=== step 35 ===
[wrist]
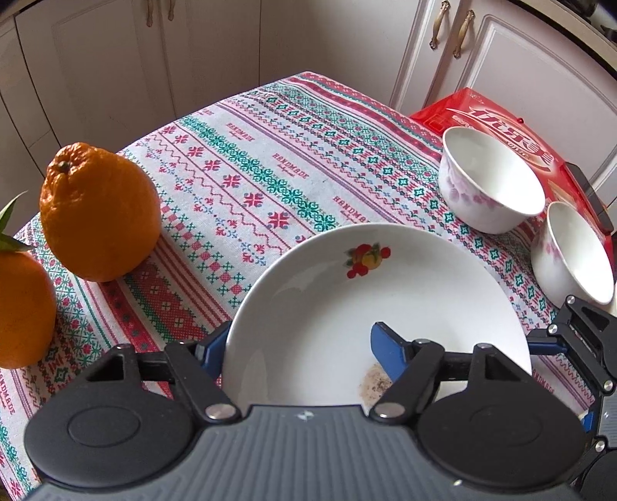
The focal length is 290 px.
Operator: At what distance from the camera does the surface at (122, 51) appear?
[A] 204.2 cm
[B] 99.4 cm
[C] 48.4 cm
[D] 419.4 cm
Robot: C
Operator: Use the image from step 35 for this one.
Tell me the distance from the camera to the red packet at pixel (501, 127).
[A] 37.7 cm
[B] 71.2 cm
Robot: A
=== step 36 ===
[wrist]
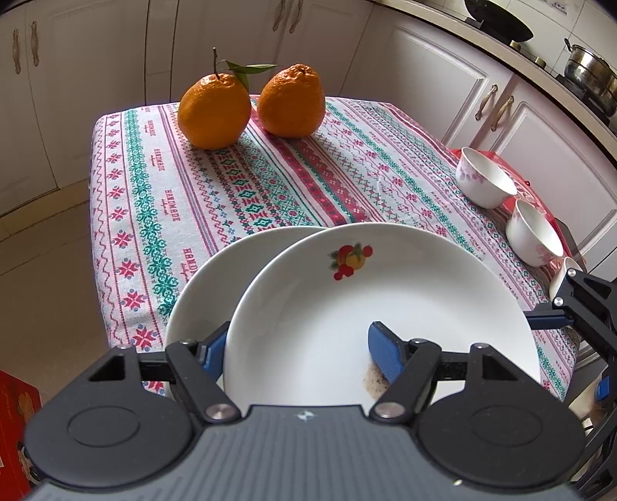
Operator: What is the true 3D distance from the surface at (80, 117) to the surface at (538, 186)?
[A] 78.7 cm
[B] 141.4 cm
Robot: B
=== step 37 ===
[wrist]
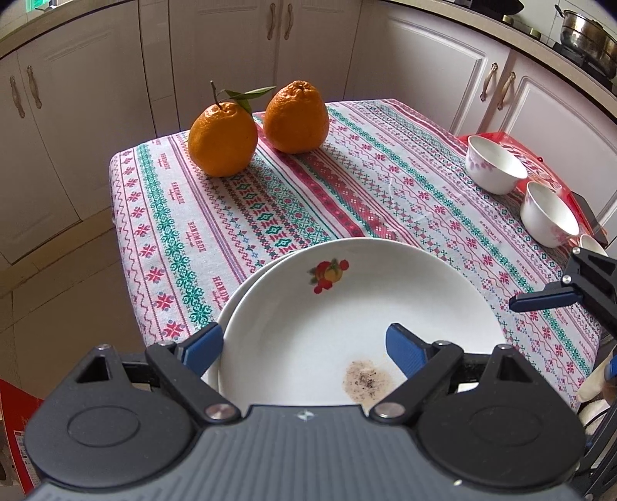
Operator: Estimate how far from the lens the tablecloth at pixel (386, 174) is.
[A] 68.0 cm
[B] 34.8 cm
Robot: B
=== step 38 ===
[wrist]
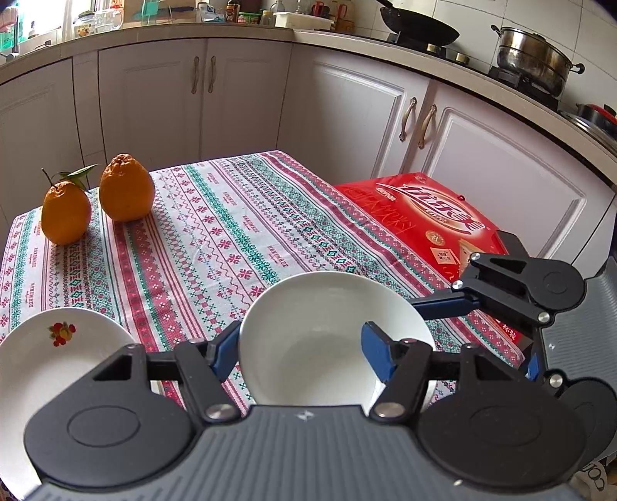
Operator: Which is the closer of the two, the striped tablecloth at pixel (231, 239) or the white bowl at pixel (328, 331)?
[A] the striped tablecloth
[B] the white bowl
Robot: B
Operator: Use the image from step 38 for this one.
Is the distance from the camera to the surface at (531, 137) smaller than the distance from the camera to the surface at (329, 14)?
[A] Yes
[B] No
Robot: A
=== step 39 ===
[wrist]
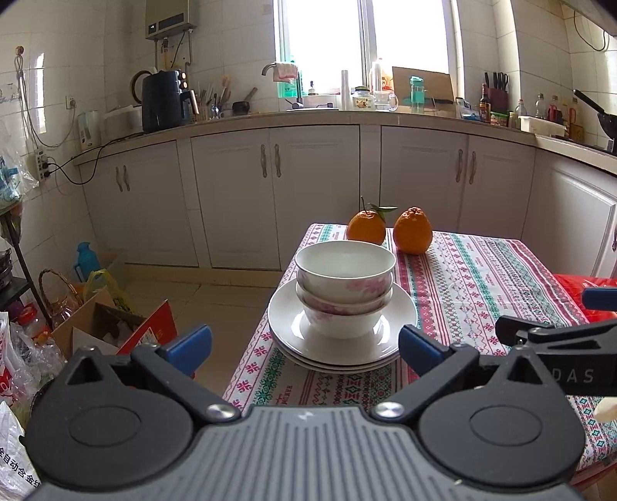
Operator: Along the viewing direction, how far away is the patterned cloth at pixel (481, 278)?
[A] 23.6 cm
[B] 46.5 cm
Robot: B
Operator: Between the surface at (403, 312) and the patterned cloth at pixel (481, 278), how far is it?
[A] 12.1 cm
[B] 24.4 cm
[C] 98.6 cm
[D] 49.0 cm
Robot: B
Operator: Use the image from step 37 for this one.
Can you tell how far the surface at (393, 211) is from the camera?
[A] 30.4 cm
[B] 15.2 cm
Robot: A
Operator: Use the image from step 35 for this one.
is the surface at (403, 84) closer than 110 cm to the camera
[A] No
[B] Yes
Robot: B
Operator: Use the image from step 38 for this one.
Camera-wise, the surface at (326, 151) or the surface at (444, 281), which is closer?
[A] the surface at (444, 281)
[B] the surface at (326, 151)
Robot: A
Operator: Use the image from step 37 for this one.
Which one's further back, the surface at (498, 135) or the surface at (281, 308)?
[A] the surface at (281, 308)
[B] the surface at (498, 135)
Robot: B
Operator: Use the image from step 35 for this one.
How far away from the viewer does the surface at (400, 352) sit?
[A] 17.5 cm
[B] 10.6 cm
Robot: B
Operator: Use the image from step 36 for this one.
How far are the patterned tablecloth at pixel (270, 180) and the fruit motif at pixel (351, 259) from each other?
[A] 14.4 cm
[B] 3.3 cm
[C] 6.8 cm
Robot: A
